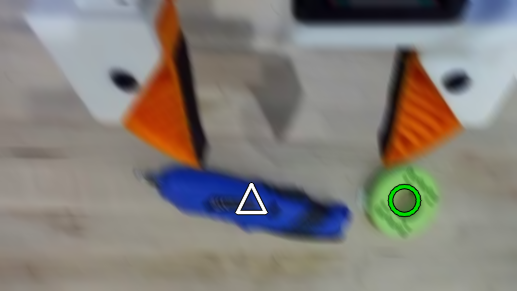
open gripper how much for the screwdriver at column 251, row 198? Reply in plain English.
From the image, the width of the screwdriver at column 251, row 198 is estimated at 0.049 m.

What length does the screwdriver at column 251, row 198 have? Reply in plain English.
The longest measurement of the screwdriver at column 251, row 198 is around 0.219 m.

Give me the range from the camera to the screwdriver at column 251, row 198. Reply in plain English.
By my estimate, the screwdriver at column 251, row 198 is 0.352 m from the camera.

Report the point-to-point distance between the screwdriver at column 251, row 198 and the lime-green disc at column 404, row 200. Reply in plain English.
Straight-line distance, the screwdriver at column 251, row 198 to the lime-green disc at column 404, row 200: 0.197 m.

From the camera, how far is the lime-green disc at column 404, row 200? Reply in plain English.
Along the camera's viewing axis, the lime-green disc at column 404, row 200 is 0.431 m out.

